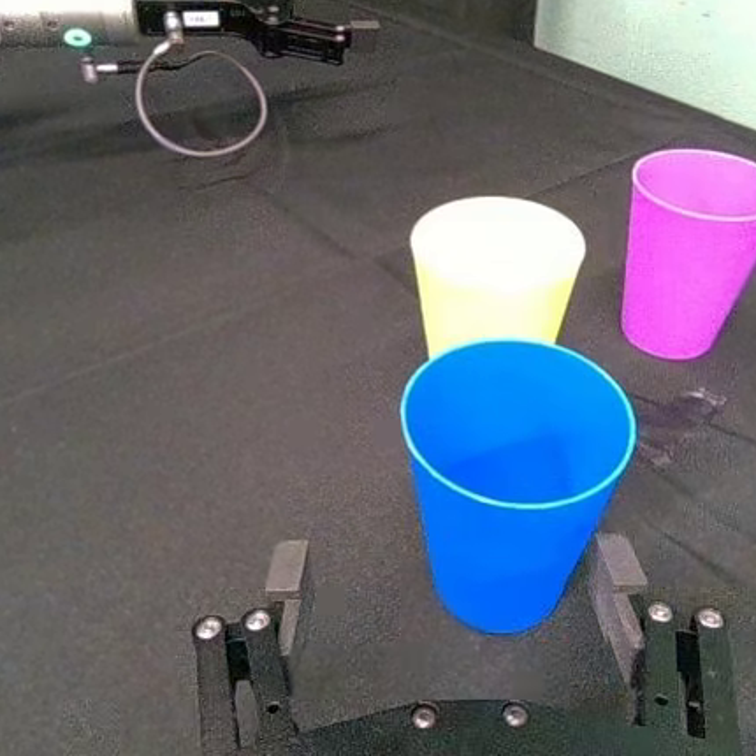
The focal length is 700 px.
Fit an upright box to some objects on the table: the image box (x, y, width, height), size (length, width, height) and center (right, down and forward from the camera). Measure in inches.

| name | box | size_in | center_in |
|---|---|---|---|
| blue cup | [401, 341, 235, 292] | [2.5, 2.4, 3.1] | [1.6, 1.5, 8.6] |

